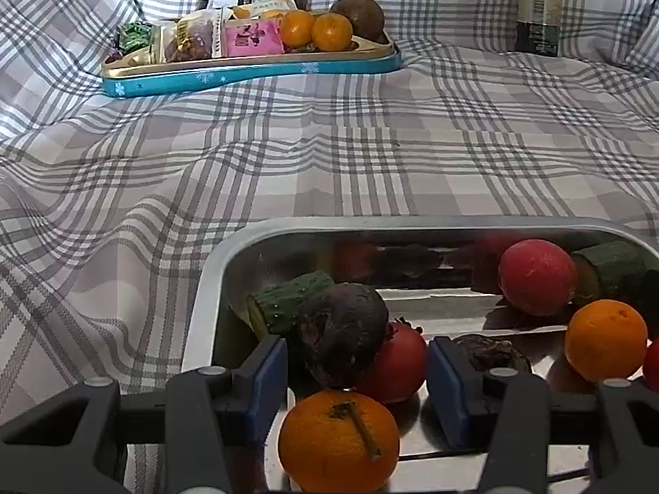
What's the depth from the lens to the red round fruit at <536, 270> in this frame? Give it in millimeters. Estimated at 250 mm.
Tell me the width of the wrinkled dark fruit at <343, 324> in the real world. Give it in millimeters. Somewhere near 32 mm.
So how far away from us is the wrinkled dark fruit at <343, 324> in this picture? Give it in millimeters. I'd say 179 mm.
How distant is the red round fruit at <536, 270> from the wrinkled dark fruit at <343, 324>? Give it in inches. That's roughly 4.7 in.
